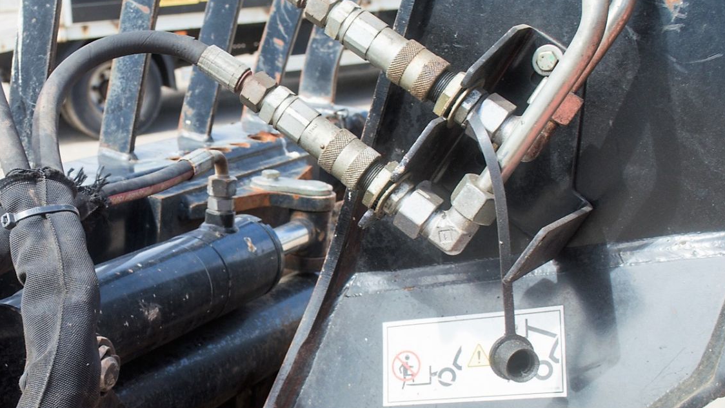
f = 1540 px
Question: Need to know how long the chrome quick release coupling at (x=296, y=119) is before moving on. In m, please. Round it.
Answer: 0.2

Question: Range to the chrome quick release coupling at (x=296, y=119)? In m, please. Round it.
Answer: 1.3

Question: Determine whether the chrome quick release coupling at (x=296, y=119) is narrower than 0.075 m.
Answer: Yes

